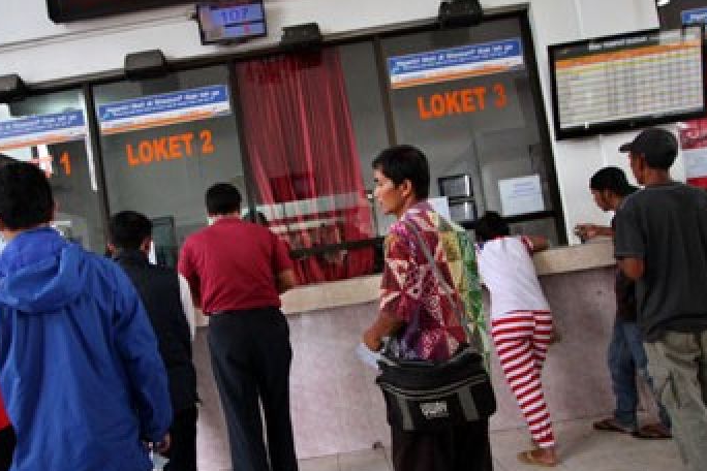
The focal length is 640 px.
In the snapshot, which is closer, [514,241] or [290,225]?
[514,241]

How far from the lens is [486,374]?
2.10m

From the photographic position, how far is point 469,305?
2.14m

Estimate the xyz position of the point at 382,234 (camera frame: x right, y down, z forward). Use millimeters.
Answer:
(191, 0, 4352)

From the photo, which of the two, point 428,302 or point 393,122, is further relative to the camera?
point 393,122

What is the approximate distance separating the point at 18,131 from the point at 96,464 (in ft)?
11.2

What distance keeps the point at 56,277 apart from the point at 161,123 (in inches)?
115

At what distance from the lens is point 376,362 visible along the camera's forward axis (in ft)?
7.16

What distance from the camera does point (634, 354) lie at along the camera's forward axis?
3.77 m

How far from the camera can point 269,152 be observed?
443 cm

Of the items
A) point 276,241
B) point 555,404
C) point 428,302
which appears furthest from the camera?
point 555,404

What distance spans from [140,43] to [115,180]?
3.07 feet

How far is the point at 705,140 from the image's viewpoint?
14.9 ft

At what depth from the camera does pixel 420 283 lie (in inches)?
82.2

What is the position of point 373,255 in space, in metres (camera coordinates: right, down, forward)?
(0.13, 0.14, 4.36)

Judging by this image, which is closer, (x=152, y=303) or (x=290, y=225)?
(x=152, y=303)

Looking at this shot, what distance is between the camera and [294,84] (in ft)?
14.6

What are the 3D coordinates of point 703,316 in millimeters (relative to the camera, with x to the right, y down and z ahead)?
(1492, 352, 2828)

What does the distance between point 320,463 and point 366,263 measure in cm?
134

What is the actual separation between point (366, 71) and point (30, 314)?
10.8 feet

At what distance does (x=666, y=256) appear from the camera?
9.38ft

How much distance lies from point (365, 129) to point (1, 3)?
2598mm

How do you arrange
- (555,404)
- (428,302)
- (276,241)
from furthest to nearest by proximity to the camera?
(555,404)
(276,241)
(428,302)
